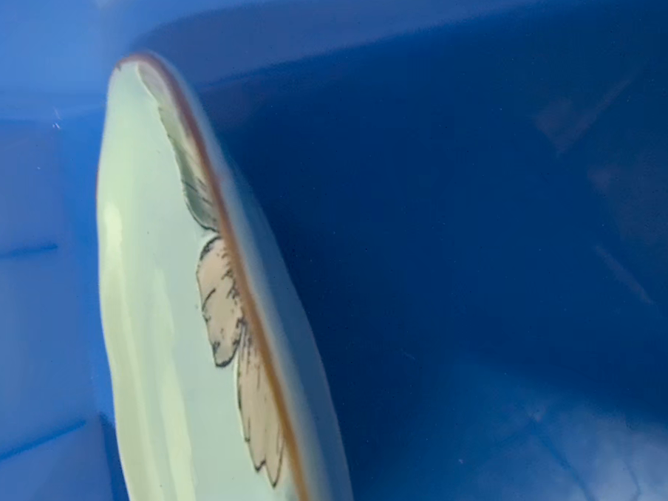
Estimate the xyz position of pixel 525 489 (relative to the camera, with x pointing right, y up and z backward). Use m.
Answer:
(0.045, -0.053, -0.117)

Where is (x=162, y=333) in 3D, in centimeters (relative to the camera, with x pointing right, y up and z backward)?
(-6.0, -2.7, -17.1)

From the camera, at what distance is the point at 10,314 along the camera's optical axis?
246mm

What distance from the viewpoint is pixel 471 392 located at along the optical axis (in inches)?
4.81

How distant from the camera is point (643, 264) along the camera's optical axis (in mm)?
93

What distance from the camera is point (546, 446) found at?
11.2 centimetres

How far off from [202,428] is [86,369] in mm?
159

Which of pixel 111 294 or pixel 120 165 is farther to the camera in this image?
pixel 111 294

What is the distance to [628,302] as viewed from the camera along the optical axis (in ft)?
0.317

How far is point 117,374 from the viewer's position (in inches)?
7.92

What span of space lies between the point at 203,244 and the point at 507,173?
0.247 ft

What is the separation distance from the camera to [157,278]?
6.60 inches

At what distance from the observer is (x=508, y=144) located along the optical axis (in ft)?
0.341

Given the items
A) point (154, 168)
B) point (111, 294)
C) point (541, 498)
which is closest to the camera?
point (541, 498)

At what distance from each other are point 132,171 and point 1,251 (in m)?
0.128

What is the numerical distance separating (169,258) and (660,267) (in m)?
0.128

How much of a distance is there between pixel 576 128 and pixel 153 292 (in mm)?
138

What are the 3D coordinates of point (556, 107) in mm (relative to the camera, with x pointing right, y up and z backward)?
(42, 25, -96)

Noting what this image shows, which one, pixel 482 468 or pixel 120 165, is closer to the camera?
pixel 482 468

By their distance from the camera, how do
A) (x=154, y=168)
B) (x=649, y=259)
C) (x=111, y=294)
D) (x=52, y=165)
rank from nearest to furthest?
(x=649, y=259) < (x=154, y=168) < (x=111, y=294) < (x=52, y=165)

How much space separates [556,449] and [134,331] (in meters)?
0.149

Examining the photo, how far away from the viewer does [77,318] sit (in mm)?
270
